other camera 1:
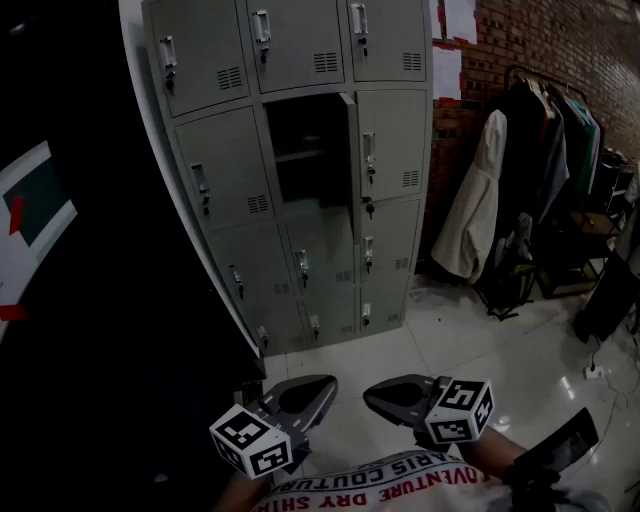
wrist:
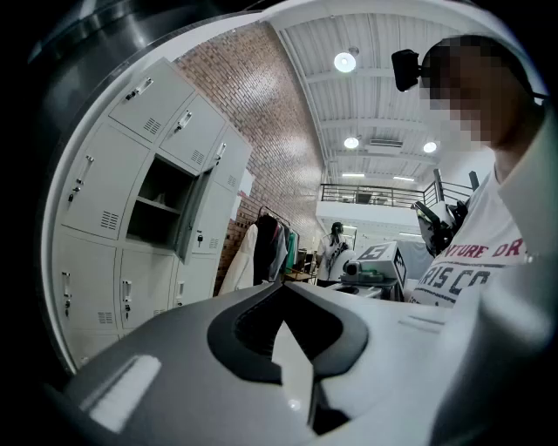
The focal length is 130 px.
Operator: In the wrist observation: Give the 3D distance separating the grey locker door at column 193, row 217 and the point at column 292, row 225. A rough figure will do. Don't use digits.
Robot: Two hundred seventy-two centimetres.
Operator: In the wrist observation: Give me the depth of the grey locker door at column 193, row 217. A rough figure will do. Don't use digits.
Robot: Forty-eight centimetres.
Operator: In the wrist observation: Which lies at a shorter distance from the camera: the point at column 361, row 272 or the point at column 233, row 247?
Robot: The point at column 361, row 272.
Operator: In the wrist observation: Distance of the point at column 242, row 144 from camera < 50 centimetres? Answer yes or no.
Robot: No.
